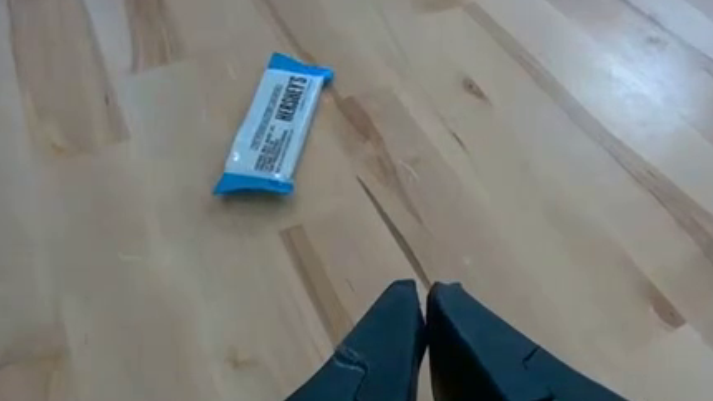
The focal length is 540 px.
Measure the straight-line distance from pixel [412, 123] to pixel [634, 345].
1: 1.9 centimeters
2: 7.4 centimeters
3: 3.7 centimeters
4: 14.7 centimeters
4
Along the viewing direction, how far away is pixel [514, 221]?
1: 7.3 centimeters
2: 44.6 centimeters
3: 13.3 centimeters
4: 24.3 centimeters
4
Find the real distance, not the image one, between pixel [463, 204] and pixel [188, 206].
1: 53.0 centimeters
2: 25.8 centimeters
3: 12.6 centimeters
3
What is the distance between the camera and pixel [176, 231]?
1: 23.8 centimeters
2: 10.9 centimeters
1
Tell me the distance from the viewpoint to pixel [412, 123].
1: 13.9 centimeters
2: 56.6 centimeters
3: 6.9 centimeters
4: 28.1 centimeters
4
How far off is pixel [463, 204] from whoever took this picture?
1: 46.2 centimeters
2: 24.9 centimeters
2
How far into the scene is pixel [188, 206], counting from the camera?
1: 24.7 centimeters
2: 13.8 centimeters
1
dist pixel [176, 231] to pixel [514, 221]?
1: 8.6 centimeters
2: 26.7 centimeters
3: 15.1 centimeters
3
